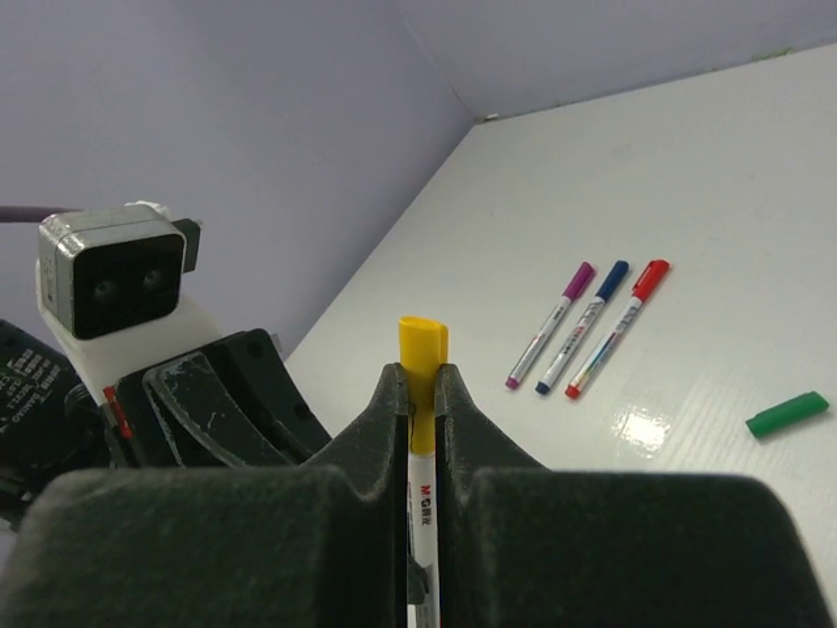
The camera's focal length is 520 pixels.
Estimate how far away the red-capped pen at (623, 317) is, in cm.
43.8
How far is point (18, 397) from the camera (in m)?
0.216
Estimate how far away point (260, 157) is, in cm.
75.6
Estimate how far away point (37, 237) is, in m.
0.624
